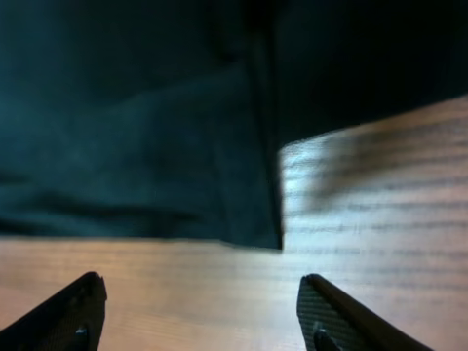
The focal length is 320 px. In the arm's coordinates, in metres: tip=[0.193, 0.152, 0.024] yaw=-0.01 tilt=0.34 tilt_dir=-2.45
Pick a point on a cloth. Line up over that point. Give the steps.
Cloth: at (74, 128)
Spot straight below the gripper: (225, 212)
Gap right in the image: about -0.059 m
Gap up in the image: about 0.026 m
Image right, in the arm's axes = (cos(yaw), sin(yaw)) = (cos(-0.01), sin(-0.01)) = (1.000, -0.010)
Image up, in the arm's axes = (-sin(yaw), cos(yaw)) = (0.010, 1.000)
Move = gap right * image right + gap up * image up = -0.059 * (1.000, -0.010) + 0.026 * (0.010, 1.000) = (-0.059, 0.027) m
Target = tip + move = (0.193, 0.152) + (-0.059, 0.027) = (0.134, 0.179) m
Distance to move = sqrt((-0.059)^2 + 0.027^2) = 0.065 m
Lined up to begin with (within 0.02 m)? 0.065 >= 0.02, so no
